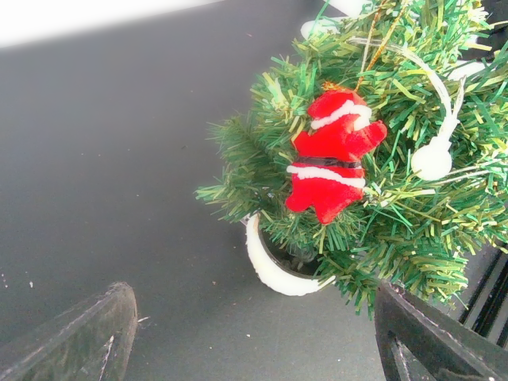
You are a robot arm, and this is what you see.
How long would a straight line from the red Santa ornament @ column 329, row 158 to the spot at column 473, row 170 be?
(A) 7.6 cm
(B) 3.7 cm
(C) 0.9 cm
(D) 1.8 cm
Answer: (A) 7.6 cm
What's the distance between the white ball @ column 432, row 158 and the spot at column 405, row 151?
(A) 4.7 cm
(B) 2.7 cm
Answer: (A) 4.7 cm
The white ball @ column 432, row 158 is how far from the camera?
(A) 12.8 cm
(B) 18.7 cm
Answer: (A) 12.8 cm
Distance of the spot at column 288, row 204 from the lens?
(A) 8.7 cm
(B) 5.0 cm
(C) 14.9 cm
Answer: (C) 14.9 cm
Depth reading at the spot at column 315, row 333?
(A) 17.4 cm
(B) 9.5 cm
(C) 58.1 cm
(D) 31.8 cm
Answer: (D) 31.8 cm
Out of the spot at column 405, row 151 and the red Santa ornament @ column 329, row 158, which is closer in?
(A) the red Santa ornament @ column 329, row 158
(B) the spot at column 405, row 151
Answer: (A) the red Santa ornament @ column 329, row 158
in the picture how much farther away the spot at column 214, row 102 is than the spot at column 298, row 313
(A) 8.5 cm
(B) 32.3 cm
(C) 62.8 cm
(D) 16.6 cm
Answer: (D) 16.6 cm
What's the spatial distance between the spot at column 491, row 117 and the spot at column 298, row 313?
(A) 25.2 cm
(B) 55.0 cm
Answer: (A) 25.2 cm
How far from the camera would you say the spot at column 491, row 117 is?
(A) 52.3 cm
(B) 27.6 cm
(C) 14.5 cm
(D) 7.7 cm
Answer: (C) 14.5 cm
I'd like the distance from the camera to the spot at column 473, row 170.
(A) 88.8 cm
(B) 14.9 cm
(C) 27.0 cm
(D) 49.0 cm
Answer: (B) 14.9 cm
